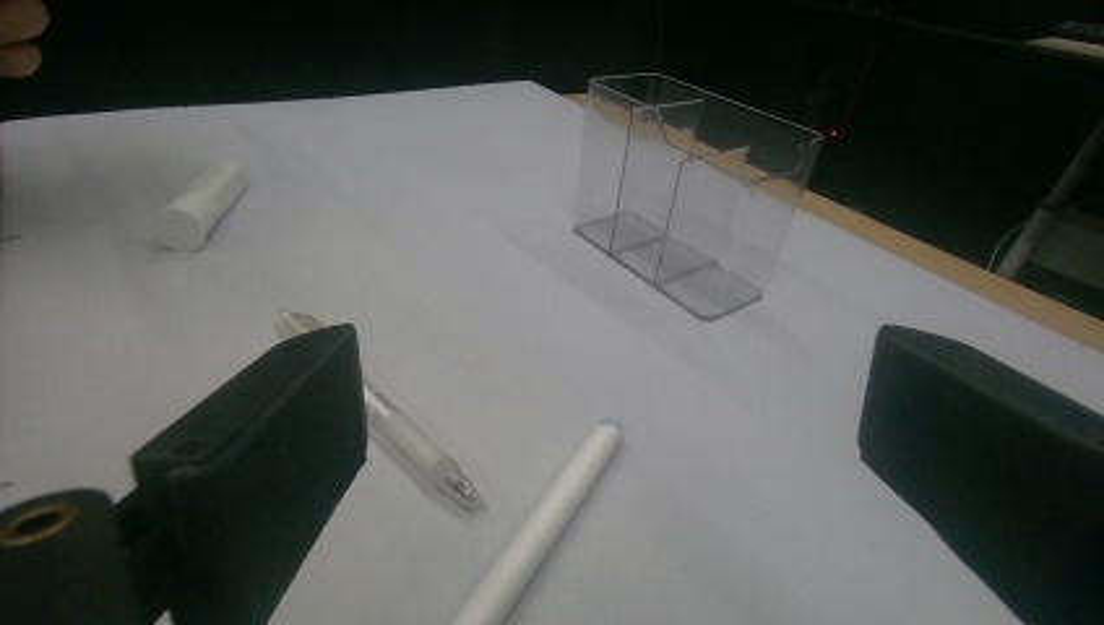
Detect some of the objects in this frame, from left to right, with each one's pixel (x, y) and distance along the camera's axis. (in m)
white eraser: [186, 225], 0.317 m
clear ballpoint pen: [438, 467], 0.219 m
clear plastic pen holder: [688, 188], 0.302 m

